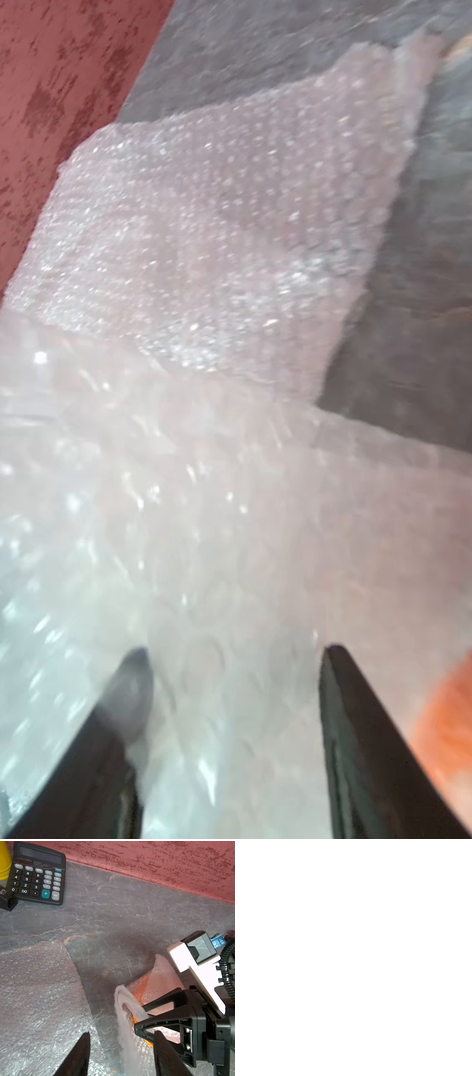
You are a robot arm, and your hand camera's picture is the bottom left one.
**Question:** how far ahead along the gripper direction is the orange plate seen at (139, 987)
Answer in inches. Reply in plain English.
**Answer:** The forward distance from the fingertips along the gripper's pointing direction to the orange plate seen at (139, 987) is 6.7 in.

**Question:** What lateral correction lines the TCP up with the orange plate seen at (139, 987)? Answer in inches. Reply in plain English.
**Answer:** The lateral shift required before the jaws line up with the orange plate seen at (139, 987) is 1.4 in to the right.

